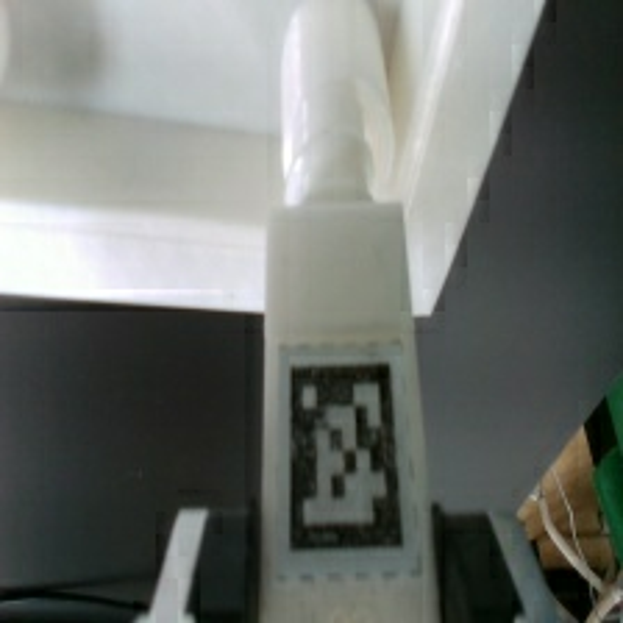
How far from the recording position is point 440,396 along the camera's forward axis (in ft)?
0.832

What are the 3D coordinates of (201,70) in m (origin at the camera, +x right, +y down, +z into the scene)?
(-0.038, -0.044, 0.146)

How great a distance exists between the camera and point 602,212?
0.623ft

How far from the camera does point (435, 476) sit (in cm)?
30.5

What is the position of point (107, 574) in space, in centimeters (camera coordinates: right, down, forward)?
(-16.7, 12.0, 35.2)

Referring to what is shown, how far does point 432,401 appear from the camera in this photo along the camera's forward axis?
0.256 meters

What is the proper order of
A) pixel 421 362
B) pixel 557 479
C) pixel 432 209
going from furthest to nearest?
pixel 557 479
pixel 421 362
pixel 432 209

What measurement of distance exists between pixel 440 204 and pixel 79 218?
0.114 meters

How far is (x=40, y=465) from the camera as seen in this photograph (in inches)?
10.40

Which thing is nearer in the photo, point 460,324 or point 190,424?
point 460,324

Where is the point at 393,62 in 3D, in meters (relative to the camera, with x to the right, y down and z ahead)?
(0.025, -0.045, 0.144)

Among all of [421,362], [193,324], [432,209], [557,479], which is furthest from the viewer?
[557,479]

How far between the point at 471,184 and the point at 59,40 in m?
0.132

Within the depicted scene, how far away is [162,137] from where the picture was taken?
0.152 metres

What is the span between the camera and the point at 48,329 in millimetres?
205

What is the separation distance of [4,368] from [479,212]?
22.8cm

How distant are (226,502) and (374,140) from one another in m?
0.219

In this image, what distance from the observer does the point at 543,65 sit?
0.153 meters

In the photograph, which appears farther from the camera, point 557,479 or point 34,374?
point 557,479

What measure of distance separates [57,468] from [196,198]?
0.185 metres

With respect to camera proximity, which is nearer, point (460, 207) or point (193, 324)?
point (460, 207)

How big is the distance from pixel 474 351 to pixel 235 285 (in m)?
0.139

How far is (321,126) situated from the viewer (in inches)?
3.75
